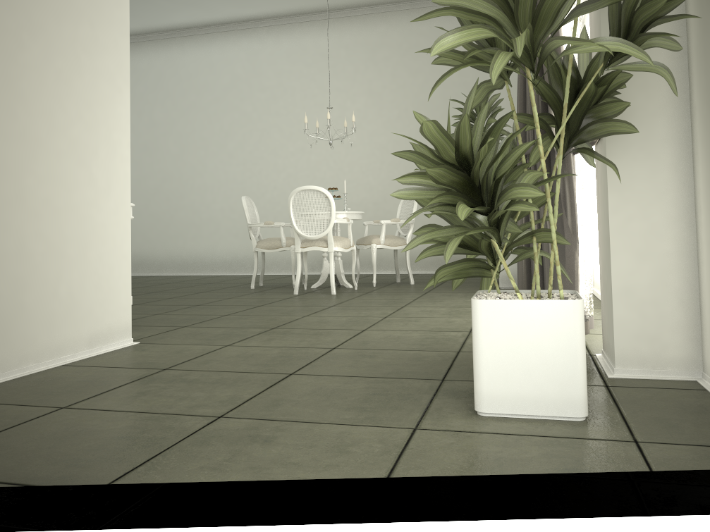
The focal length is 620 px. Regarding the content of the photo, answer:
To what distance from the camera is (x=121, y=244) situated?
334cm

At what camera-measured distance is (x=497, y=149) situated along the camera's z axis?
1868 mm

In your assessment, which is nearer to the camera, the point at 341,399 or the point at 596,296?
the point at 341,399

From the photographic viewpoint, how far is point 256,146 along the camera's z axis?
31.6 ft

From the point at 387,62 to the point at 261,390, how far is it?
24.9ft

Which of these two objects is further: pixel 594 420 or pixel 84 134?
pixel 84 134

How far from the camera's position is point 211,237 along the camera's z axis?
9923mm

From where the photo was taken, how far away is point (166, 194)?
1010 cm

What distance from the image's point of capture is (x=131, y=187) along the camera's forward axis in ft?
33.7

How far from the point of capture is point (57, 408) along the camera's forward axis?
2.15 metres

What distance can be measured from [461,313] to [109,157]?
2.53 metres

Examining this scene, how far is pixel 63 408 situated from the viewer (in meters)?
2.15

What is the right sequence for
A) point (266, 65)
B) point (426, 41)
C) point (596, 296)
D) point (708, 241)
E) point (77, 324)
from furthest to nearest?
point (266, 65) > point (426, 41) > point (596, 296) > point (77, 324) > point (708, 241)

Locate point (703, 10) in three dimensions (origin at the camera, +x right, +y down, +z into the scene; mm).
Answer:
(1190, -869, 2055)

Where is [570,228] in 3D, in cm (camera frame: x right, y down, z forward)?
(98, -17, 284)

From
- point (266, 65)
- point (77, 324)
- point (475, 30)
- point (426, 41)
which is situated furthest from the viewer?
point (266, 65)

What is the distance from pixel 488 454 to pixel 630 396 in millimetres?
778

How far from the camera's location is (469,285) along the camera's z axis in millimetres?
6749

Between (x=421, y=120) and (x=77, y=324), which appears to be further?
(x=77, y=324)

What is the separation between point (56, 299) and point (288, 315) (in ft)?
6.21

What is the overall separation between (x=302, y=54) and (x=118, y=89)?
6.53 m

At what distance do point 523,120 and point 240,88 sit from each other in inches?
321

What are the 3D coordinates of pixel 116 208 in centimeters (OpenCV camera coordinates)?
(-126, -30, 329)
